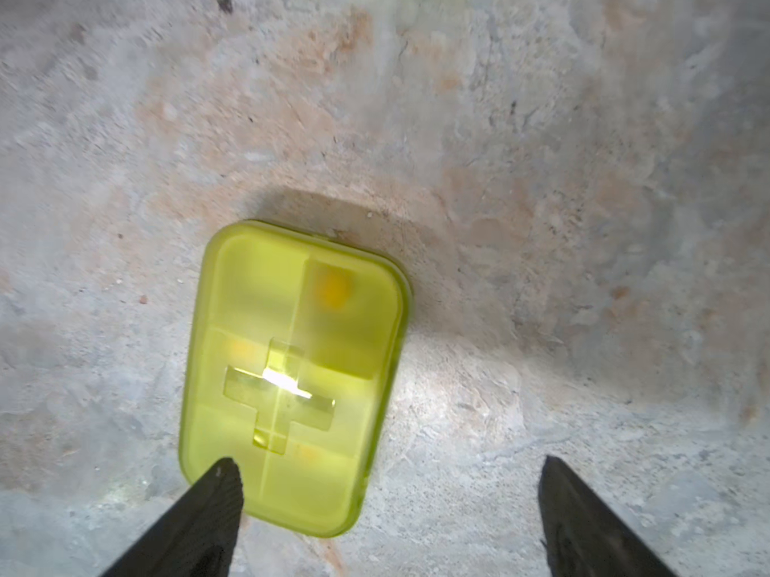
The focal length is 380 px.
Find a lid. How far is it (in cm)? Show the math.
Pixel: (303, 302)
Opposite edges: (249, 513), (318, 238)
Span in pixels = √((318 - 249)² + (513 - 238)²) = 284 px
Actual span ≈ 10.0 cm
Distance from the camera = focal length · actual span / span in pixels = 380 · 10.0 / 284 = 13.4 cm
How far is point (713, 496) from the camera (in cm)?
13.2
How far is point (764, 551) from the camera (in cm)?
13.2
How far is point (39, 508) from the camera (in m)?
0.19
